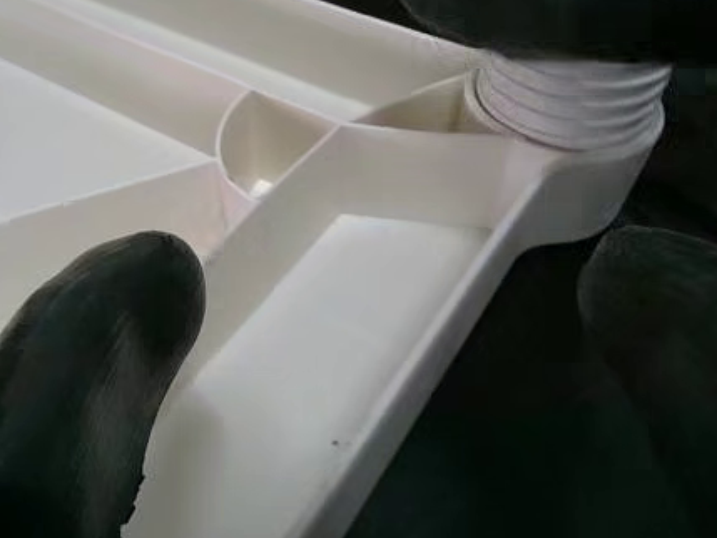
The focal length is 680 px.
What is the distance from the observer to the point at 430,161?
176 millimetres

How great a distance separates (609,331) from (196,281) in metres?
0.06

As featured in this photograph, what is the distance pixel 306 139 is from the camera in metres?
0.19

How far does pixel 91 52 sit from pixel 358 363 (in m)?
0.14

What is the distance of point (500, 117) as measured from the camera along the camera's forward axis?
16.4 centimetres

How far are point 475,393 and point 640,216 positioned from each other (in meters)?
0.07

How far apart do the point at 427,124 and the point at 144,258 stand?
0.384 ft

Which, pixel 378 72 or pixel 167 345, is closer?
pixel 167 345

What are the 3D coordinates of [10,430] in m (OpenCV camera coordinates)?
(-0.030, 0.014, 0.059)

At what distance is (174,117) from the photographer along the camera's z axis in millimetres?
210

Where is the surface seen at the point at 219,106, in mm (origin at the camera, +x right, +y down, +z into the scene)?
(-41, -48, 199)

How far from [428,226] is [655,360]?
0.350 ft

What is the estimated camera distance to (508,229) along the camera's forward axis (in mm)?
156

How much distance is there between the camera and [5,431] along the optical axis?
5.9cm

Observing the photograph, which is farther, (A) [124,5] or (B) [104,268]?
(A) [124,5]

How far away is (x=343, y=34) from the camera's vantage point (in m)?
0.20

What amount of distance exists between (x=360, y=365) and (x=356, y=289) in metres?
0.02

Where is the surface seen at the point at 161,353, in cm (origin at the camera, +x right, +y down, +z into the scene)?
(-2.4, 1.0, 8.5)

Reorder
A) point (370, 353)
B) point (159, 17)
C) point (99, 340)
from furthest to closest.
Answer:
point (159, 17), point (370, 353), point (99, 340)

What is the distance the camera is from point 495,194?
0.18 m

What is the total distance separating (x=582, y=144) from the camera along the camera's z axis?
158 millimetres

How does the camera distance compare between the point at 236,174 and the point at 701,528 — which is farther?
the point at 236,174

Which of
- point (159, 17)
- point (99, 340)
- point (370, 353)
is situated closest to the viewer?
point (99, 340)
